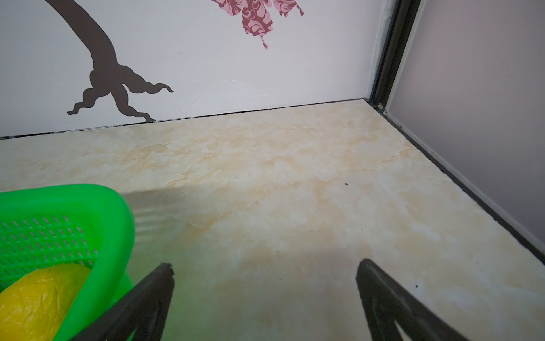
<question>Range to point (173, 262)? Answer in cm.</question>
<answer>19 centimetres</answer>
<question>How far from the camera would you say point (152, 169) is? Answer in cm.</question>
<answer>31 centimetres</answer>
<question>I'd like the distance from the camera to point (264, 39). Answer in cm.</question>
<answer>40 centimetres</answer>
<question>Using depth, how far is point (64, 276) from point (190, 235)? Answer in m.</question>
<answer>0.10 metres</answer>
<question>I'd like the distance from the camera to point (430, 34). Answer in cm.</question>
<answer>32 centimetres</answer>
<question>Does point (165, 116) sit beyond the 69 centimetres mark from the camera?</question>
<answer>Nope</answer>
